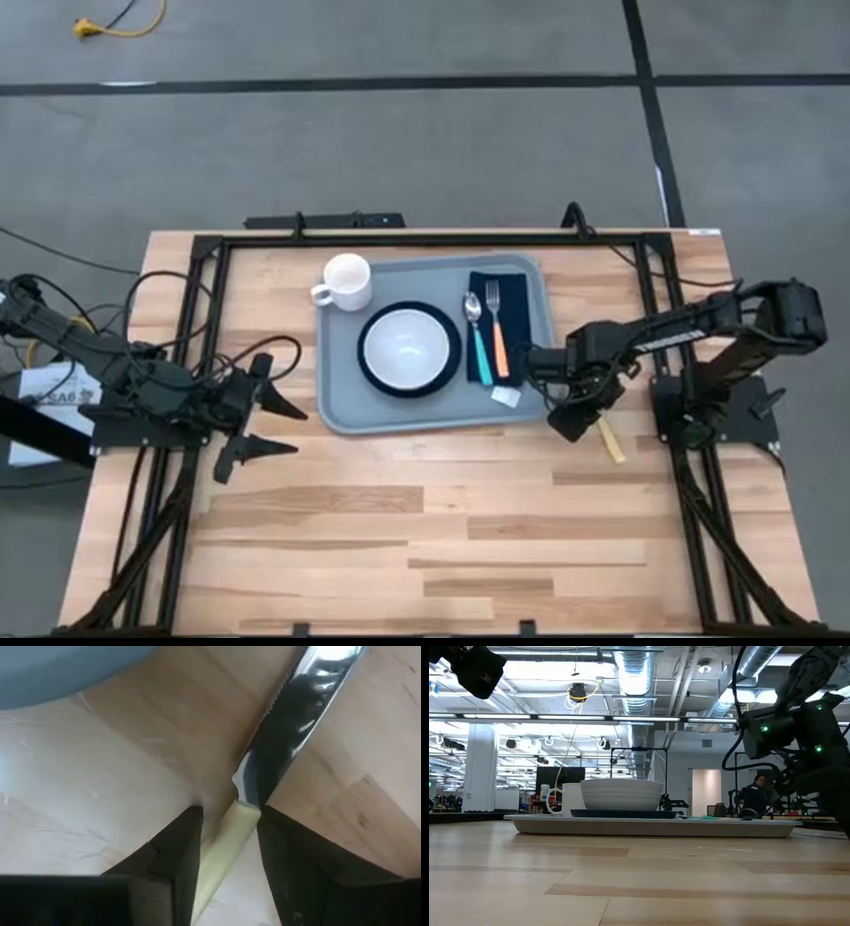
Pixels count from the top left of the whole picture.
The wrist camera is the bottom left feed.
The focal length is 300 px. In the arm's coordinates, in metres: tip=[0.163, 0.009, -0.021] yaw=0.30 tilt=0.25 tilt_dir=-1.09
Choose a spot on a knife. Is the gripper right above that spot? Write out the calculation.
Knife: at (299, 708)
Where the gripper would land: (229, 816)
Error right in the picture: about 0.017 m
Error up in the picture: about 0.044 m
Picture right, in the arm's axes = (cos(yaw), sin(yaw)) = (cos(0.30), sin(0.30)) = (0.955, 0.296)
Picture up, in the arm's axes = (-sin(yaw), cos(yaw)) = (-0.296, 0.955)
Move = error right * picture right + error up * picture up = 0.017 * (0.955, 0.296) + 0.044 * (-0.296, 0.955) = (0.003, 0.047) m
New position = tip + move = (0.163, 0.009) + (0.003, 0.047) = (0.166, 0.056) m
Distance to move = sqrt(0.003^2 + 0.047^2) = 0.047 m
Lined up (within 0.02 m)? 0.047 >= 0.02, so no
